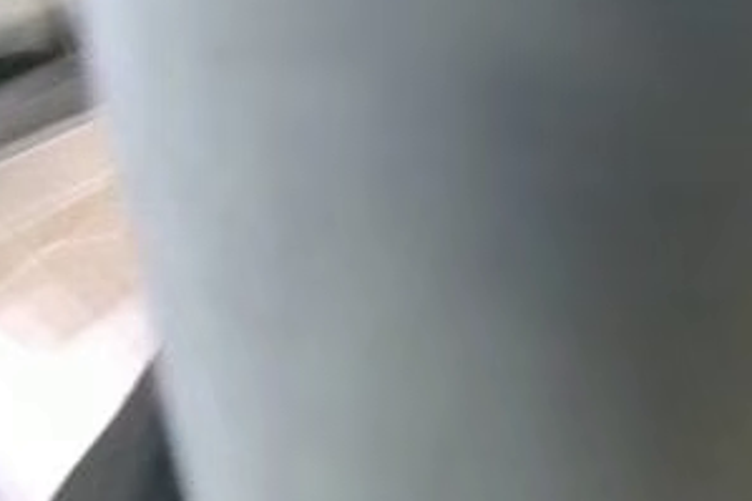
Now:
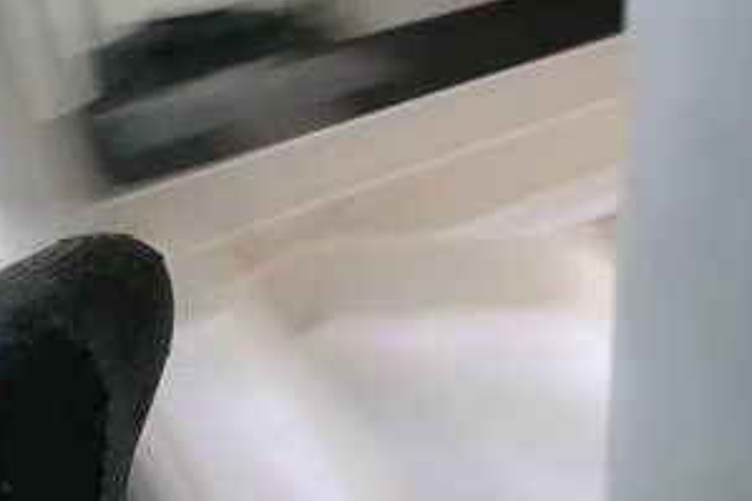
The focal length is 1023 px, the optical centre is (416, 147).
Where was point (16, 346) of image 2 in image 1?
on the gripper
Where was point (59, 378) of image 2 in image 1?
on the gripper
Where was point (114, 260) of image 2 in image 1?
on the gripper
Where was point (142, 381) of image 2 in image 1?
on the gripper
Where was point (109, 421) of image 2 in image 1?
on the gripper
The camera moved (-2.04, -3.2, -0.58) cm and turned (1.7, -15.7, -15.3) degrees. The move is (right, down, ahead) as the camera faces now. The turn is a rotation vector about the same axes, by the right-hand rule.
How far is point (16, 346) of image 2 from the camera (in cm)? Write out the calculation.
In image 1: it moves with the camera, so can't triangulate
Depth by eye ≈ 7.5 cm
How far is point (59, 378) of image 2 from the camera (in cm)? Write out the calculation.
In image 1: it moves with the camera, so can't triangulate
Depth by eye ≈ 7.7 cm
